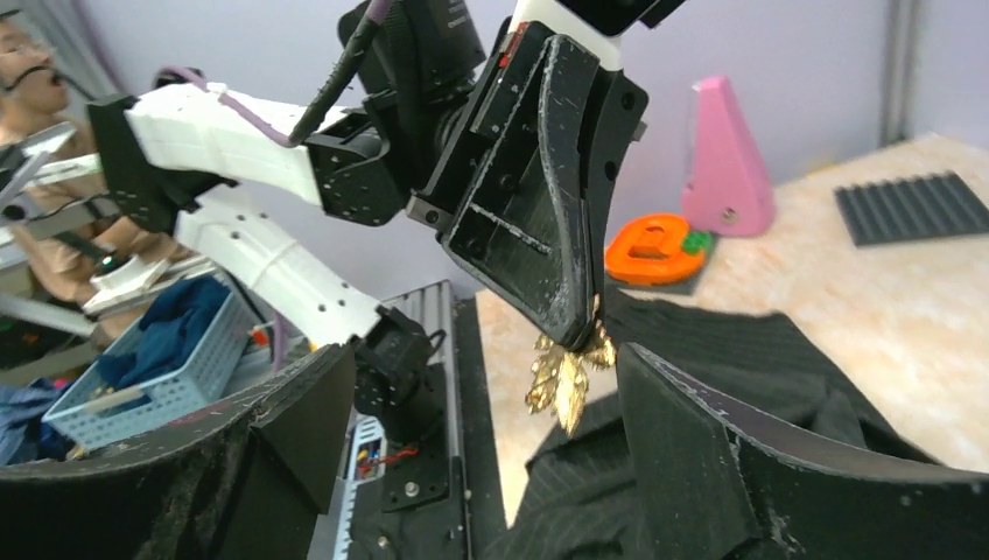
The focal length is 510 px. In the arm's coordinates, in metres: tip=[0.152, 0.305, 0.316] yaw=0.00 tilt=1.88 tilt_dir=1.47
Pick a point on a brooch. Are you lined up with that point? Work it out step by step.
Brooch: pixel (568, 371)
Spot straight below the gripper: below the picture
Gap right in the picture ≈ 0.022 m
Gap up in the picture ≈ 0.009 m
Picture right, in the arm's axes = (cos(yaw), sin(yaw)) = (cos(0.00), sin(0.00)) = (1.000, 0.000)
Picture up, in the arm's axes = (-sin(yaw), cos(yaw)) = (0.000, 1.000)
Move = gap right · picture right + gap up · picture up = 0.022 · (1.000, 0.000) + 0.009 · (0.000, 1.000) = (0.022, 0.009) m
Goal = tip + move = (0.152, 0.305) + (0.022, 0.009) = (0.174, 0.314) m
Length of the move = √(0.022² + 0.009²) = 0.024 m
Lined up (within 0.02 m)? 0.024 ≥ 0.02, so no
